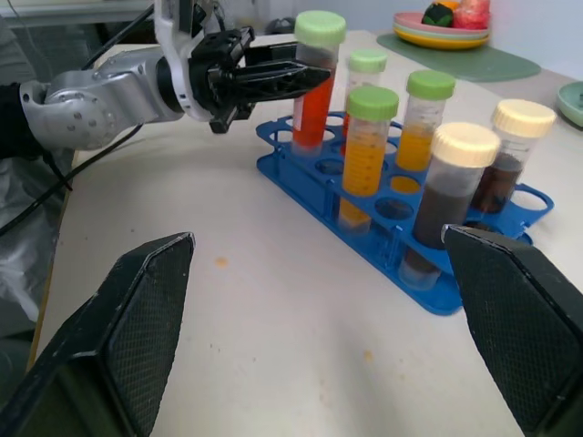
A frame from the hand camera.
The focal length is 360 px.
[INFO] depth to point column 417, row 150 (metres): 0.293
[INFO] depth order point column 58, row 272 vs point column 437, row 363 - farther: point column 58, row 272
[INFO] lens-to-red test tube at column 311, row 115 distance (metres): 0.306
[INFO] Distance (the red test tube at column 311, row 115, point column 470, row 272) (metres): 0.242
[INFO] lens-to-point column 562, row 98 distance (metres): 0.495
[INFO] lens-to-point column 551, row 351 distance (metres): 0.061
